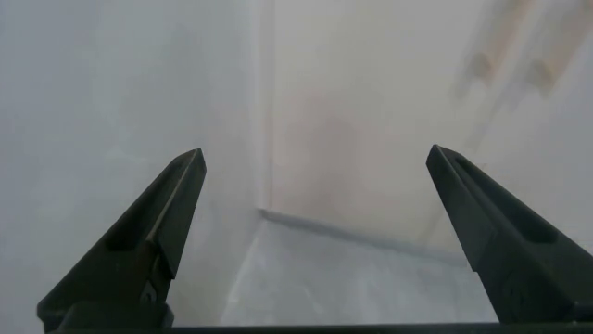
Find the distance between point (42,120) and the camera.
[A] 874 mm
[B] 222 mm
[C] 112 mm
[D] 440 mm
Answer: [B] 222 mm
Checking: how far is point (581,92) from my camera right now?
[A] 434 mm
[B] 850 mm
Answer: [A] 434 mm
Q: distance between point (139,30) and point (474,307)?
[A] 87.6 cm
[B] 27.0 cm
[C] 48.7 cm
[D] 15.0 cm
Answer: [A] 87.6 cm
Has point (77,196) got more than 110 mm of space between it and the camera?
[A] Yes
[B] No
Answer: [A] Yes
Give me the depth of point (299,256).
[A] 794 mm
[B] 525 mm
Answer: [A] 794 mm
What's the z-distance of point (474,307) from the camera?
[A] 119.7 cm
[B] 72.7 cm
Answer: [B] 72.7 cm
